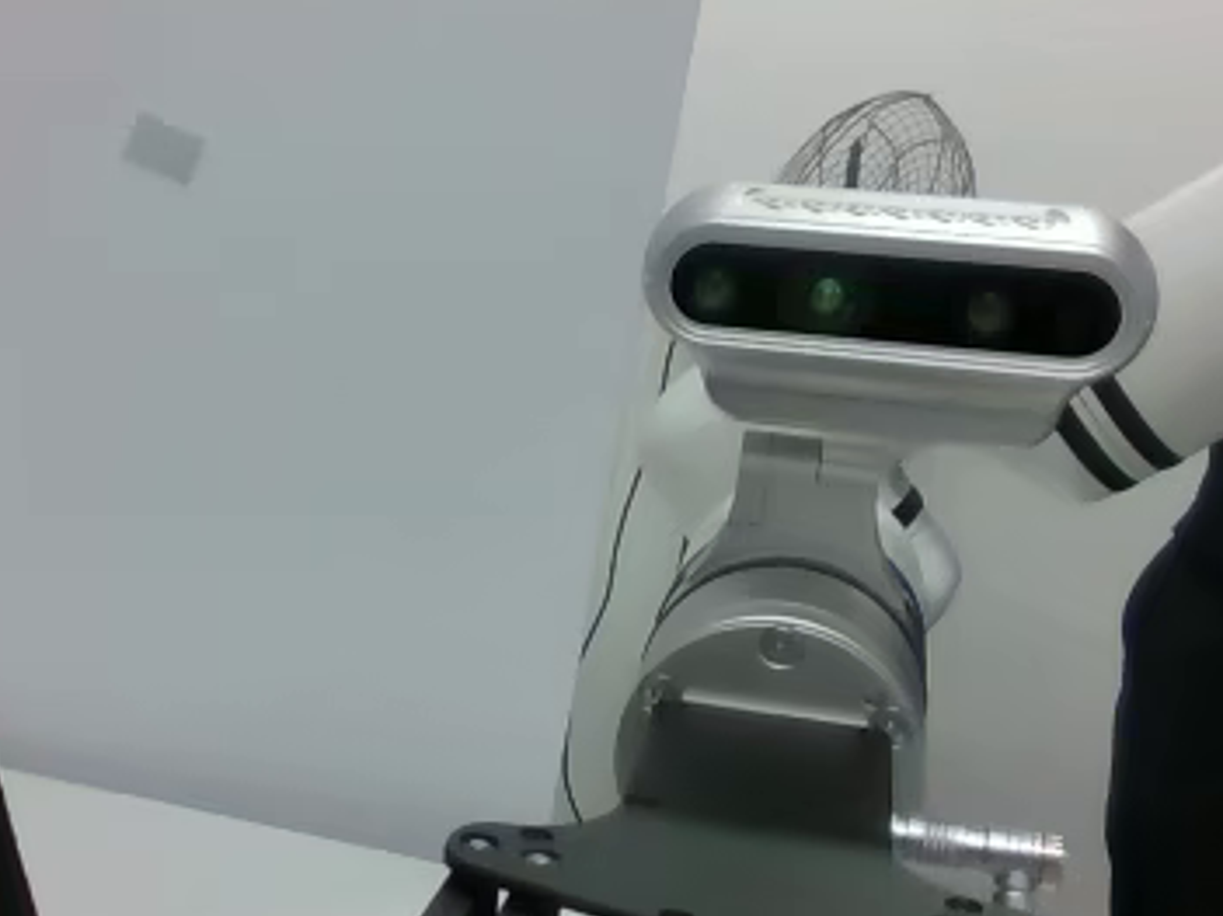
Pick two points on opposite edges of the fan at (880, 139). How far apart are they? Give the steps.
Real size ~ 13.4 cm
Opposite edges: (813, 135), (966, 146)
Size in pixels = sqrt((966 - 813)**2 + (146 - 135)**2) = 153 px
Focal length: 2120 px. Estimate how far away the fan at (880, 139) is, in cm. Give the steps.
Distance = focal length * real size / size in pixels = 2120 * 13.4 / 153 = 185.7 cm
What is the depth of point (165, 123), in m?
0.873
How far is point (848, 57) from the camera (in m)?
1.895
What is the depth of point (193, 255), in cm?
88.0
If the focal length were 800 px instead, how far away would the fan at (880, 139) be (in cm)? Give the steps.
Distance = focal length * real size / size in pixels = 800 * 13.4 / 153 = 70.1 cm
